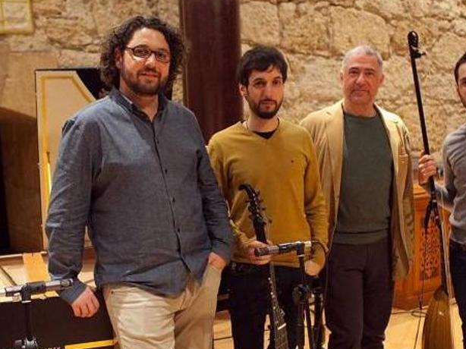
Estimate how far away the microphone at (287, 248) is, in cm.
183.8
